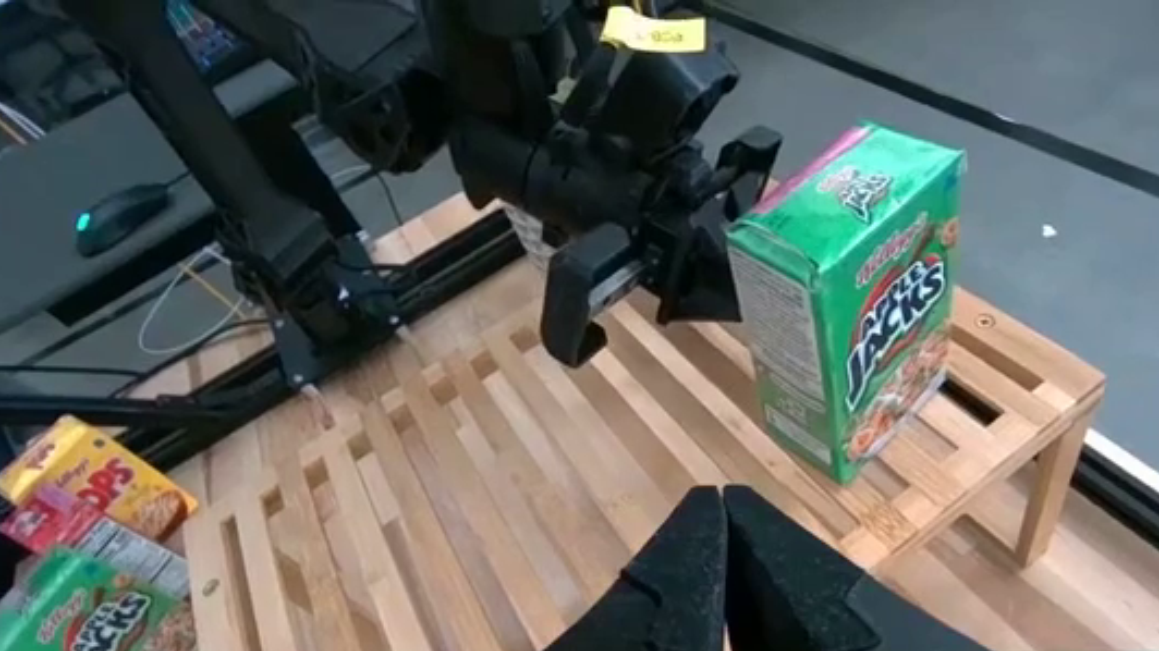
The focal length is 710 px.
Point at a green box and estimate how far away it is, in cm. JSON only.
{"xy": [844, 247], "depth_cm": 21.7}
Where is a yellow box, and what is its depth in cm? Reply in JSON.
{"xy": [72, 458], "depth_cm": 55.4}
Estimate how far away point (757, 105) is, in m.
2.55
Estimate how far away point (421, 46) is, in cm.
34.9
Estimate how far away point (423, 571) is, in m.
0.33
